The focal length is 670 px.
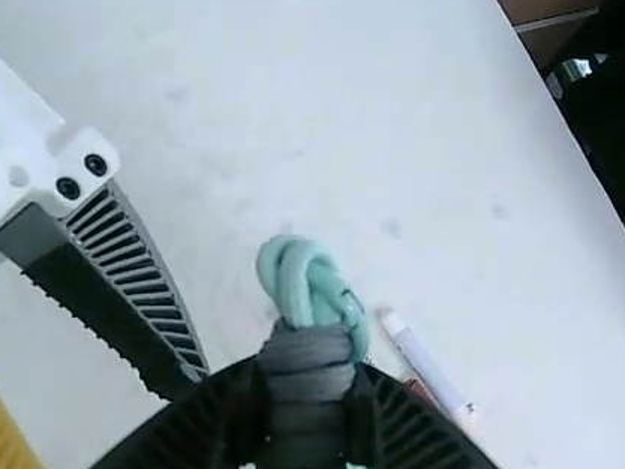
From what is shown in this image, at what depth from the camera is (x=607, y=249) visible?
493 millimetres

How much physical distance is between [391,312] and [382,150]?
0.11 m

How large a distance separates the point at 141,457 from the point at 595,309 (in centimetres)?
42.9

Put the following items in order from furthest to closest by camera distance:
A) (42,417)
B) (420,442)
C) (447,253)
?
(447,253) → (42,417) → (420,442)

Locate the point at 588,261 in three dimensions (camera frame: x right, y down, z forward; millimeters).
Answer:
(198, 19, 481)

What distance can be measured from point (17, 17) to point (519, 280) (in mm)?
336

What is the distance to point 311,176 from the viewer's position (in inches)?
16.06

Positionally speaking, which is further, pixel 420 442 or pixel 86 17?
pixel 86 17

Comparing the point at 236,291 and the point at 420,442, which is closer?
the point at 420,442

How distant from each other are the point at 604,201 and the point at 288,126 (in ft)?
0.85

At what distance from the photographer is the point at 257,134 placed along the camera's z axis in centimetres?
40.4

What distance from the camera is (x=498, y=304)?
43.2 centimetres

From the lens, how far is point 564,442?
415 mm

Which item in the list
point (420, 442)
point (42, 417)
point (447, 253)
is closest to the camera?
point (420, 442)

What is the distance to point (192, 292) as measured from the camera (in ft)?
1.15

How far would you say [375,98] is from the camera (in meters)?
0.45

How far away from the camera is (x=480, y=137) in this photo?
1.574ft

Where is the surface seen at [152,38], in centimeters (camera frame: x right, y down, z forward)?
(-9.1, -11.2, 39.8)

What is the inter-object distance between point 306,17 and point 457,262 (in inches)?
7.44

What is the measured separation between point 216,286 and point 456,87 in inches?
9.48

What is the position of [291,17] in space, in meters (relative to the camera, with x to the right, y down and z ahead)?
(-0.013, -0.140, 0.447)

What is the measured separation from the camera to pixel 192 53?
405mm
